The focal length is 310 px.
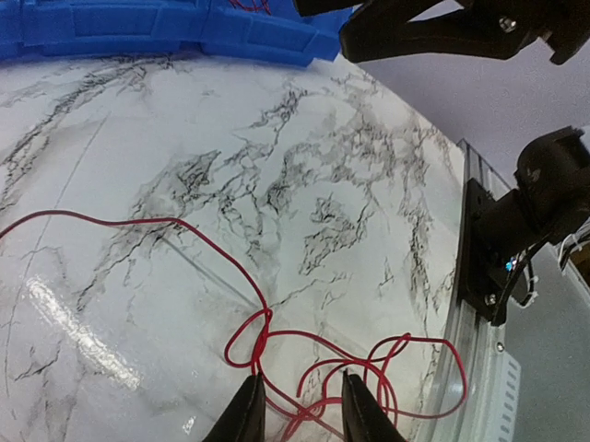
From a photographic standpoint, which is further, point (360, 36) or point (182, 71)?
point (182, 71)

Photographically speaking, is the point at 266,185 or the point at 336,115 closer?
the point at 266,185

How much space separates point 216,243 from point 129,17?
0.632 feet

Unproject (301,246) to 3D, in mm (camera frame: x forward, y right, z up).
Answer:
(195, 1, -12)

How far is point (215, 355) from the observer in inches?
5.46

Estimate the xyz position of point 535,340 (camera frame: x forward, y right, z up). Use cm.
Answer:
(27.0, 26.7, -12.9)

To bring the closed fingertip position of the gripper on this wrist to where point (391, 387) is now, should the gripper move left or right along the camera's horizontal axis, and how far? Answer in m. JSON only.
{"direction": "right", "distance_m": 0.055}

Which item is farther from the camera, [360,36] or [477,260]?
[477,260]

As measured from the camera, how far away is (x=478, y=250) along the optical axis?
0.912ft

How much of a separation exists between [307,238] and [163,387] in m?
0.124

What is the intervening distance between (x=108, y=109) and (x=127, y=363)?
6.68 inches

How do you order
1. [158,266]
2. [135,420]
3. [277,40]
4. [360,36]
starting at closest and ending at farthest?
[360,36]
[135,420]
[158,266]
[277,40]

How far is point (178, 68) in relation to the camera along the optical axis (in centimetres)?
23.5

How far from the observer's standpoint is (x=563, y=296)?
36.9cm

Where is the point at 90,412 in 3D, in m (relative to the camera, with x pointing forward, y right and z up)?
(0.098, -0.092, -0.081)

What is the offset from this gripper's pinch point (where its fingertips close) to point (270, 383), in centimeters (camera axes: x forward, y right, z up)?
(4.9, -1.6, -2.5)

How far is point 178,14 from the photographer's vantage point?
0.642 ft

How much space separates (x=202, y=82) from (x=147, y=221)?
0.144 metres

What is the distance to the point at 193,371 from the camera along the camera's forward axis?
0.427ft

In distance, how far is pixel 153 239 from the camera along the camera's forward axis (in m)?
0.154

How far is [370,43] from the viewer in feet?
0.259

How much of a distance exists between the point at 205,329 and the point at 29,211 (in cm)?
11.9

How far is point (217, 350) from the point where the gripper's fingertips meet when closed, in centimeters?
6.4

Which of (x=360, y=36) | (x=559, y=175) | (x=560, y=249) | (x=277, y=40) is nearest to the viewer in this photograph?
(x=360, y=36)

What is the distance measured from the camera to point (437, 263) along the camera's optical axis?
0.247 meters

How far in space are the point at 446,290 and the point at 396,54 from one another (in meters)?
0.205

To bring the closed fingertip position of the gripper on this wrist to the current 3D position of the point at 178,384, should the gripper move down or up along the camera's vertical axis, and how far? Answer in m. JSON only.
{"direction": "down", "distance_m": 0.020}
